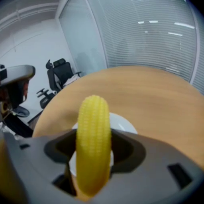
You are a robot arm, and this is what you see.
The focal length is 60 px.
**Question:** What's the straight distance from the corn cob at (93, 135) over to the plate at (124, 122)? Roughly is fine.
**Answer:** approximately 91 millimetres

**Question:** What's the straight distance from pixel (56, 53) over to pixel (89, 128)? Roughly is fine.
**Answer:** approximately 2046 millimetres

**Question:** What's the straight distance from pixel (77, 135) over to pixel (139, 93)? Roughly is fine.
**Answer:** approximately 238 millimetres

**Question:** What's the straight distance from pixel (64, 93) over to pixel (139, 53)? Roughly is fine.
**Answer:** approximately 810 millimetres

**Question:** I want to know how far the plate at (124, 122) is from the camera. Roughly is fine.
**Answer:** approximately 135 millimetres

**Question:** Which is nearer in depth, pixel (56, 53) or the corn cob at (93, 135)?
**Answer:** the corn cob at (93, 135)

